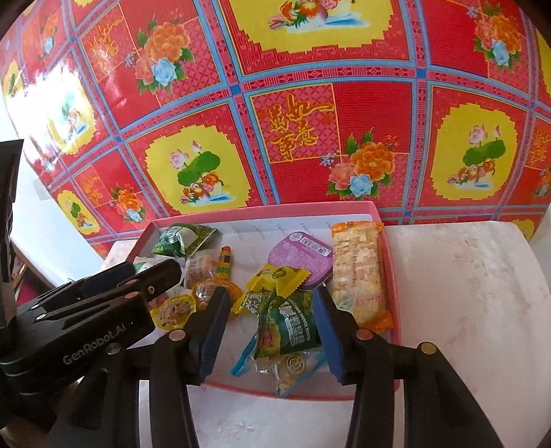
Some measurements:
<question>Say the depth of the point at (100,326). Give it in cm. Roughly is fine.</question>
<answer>6cm</answer>
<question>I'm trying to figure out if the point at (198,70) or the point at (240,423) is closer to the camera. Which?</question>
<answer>The point at (240,423)</answer>
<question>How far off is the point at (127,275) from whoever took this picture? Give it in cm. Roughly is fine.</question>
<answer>16cm</answer>
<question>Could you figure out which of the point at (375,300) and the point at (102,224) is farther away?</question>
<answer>The point at (102,224)</answer>
